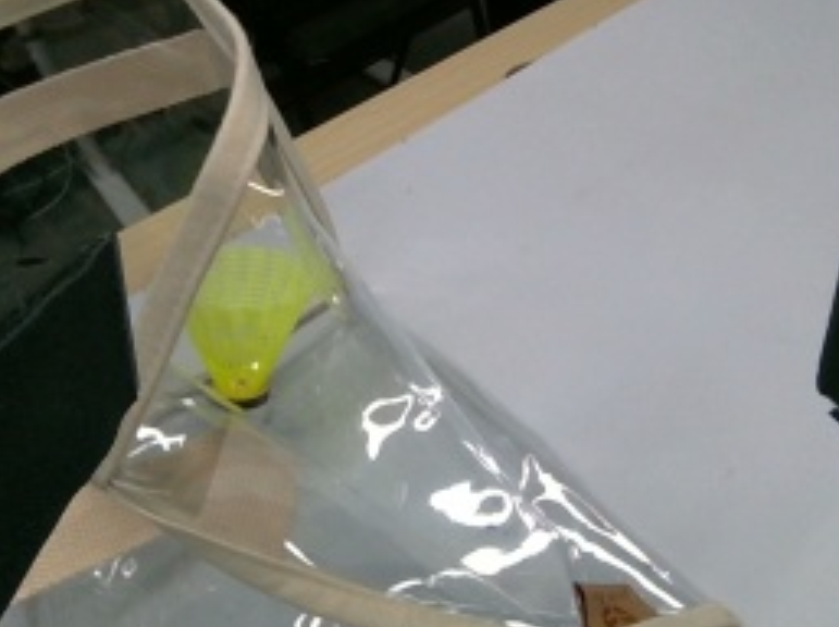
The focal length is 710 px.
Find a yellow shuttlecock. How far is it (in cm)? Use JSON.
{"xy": [262, 279], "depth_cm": 32.3}
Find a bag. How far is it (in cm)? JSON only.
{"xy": [324, 504], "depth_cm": 29.2}
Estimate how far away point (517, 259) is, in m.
0.394
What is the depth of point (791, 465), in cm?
28.4
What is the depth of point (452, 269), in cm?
39.5
